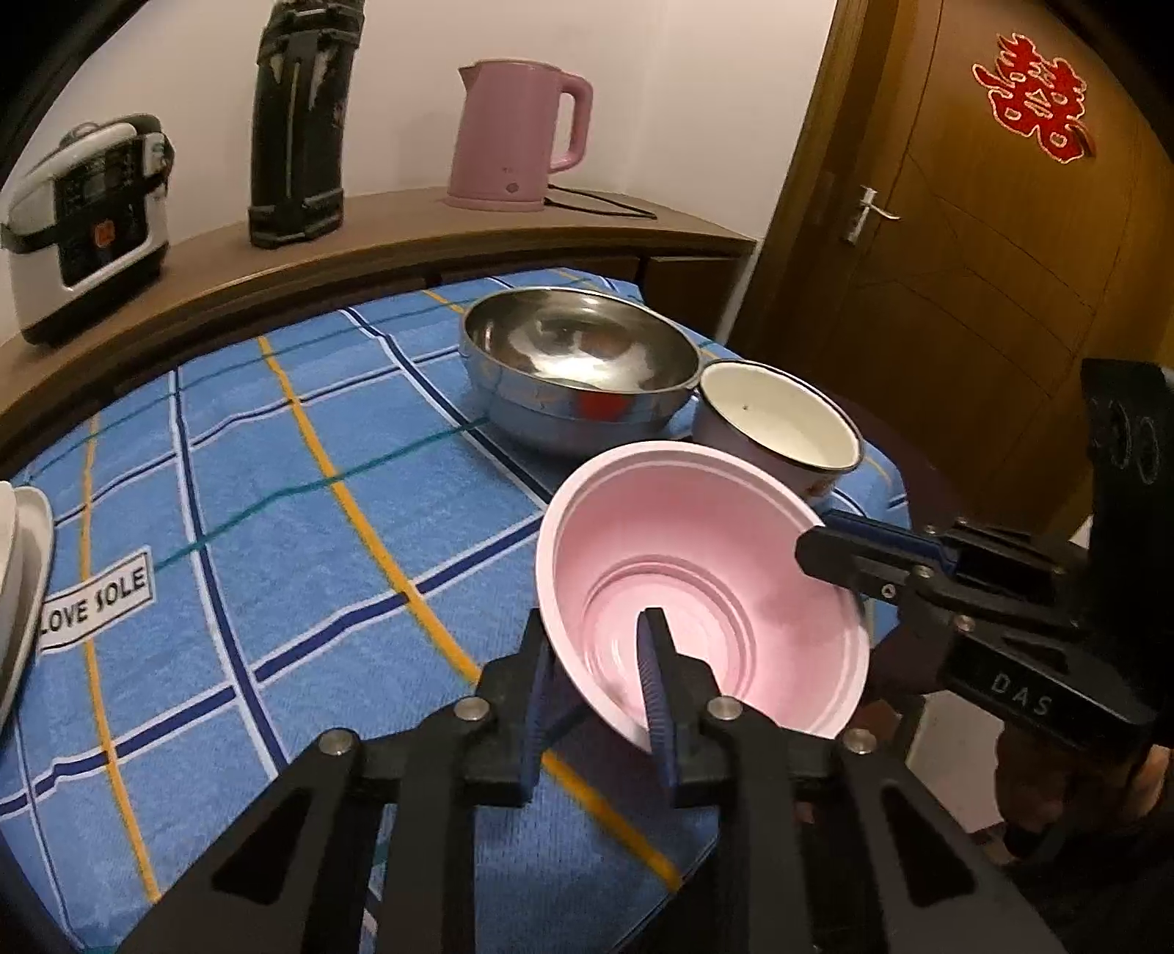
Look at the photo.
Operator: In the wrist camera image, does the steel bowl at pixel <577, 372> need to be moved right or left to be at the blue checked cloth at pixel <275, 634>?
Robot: Left.
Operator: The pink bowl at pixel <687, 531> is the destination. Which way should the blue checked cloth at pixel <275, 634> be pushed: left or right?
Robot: Right.
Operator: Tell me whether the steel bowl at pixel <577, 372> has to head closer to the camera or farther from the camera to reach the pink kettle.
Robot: Farther.
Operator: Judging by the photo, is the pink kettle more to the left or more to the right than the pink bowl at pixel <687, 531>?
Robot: Left.
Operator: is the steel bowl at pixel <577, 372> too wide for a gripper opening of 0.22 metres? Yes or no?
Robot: No.
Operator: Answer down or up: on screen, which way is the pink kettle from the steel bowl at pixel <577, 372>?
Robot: Up.
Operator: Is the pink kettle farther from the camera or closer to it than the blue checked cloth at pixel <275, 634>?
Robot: Farther.
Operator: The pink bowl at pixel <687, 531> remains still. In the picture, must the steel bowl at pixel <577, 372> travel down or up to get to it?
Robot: Down.
